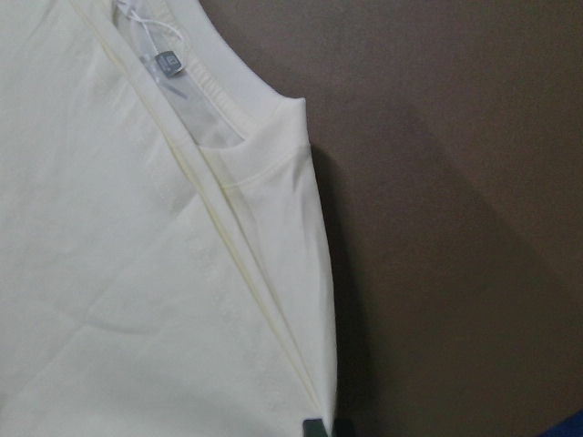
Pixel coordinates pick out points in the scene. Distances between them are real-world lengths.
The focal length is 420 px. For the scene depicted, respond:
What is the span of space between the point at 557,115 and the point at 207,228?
179 millimetres

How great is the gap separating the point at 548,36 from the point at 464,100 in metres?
0.05

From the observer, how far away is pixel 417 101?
20.7 centimetres

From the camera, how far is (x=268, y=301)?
0.666ft

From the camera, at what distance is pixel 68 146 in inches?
10.26

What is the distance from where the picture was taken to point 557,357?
0.628 feet

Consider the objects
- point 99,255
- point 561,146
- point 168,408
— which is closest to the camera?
point 561,146

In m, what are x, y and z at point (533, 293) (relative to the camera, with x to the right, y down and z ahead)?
(0.111, 0.035, 0.194)

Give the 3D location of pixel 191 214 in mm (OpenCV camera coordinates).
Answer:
(-56, -2, 232)

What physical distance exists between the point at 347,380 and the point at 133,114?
7.54 inches

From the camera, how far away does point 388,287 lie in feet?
0.69

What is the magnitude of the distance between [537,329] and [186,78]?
22.1 cm

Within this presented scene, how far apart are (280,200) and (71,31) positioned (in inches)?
6.90

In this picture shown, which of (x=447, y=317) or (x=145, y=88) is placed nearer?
(x=447, y=317)

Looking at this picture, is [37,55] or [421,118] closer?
[421,118]

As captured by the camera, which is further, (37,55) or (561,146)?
(37,55)

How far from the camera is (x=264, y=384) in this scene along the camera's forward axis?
203mm

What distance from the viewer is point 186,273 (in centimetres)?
23.3

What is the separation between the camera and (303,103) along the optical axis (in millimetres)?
214

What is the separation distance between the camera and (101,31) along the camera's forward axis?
253mm

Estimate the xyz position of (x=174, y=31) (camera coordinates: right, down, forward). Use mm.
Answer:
(-68, -106, 241)

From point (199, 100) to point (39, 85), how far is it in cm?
11.3

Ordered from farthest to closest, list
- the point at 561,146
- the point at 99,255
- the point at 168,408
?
the point at 99,255, the point at 168,408, the point at 561,146
